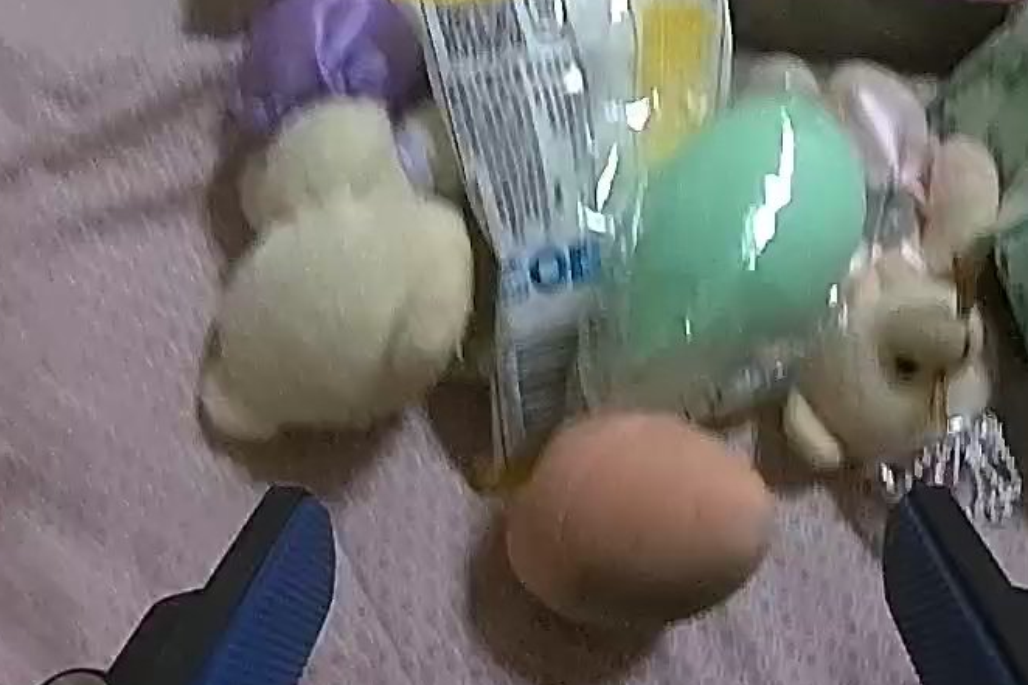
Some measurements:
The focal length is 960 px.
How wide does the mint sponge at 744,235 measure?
About 4 cm
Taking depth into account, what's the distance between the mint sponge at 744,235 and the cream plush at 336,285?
About 7 cm
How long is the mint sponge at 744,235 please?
About 6 cm
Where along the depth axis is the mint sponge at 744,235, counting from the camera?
About 17 cm
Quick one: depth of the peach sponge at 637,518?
About 15 cm
